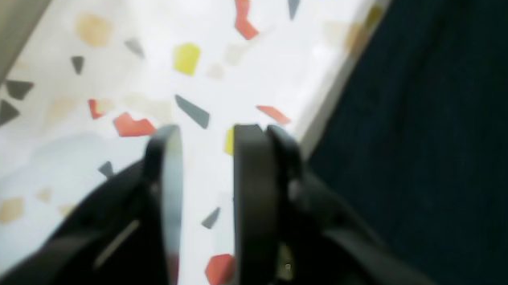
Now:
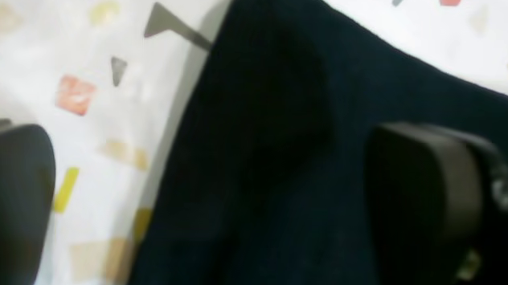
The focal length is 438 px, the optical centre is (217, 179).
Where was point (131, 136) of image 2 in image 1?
out of view
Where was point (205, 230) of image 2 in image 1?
[418, 31]
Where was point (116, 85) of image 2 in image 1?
out of view
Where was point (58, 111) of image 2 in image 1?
out of view
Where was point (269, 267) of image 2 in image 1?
[456, 71]
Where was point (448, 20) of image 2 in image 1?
out of view
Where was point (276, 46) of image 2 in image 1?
out of view
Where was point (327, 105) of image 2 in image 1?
out of view
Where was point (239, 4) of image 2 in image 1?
out of view
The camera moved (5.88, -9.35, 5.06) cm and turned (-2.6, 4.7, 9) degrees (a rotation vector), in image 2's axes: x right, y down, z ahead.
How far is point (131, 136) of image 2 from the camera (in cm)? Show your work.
In image 1: out of view, so can't triangulate
Depth ≈ 12.3 cm
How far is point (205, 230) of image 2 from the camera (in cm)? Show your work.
In image 1: (418, 31)
Lens distortion: small
With the camera's turn undone = (418, 31) rotated by (2.6, -4.7, -9) degrees = (353, -13)
Parallax in y = -13 - 230 = -243 px
Pixels from centre = -13 - 179 = -192 px
Depth = (focal length · move down - pixels from centre · move ahead) / parallax = (438 · (-9.35) - (-192) · 5.06) / (-243) = (-4095.3 - (-971.52)) / (-243) = -3123.78 / (-243) = 12.9 cm
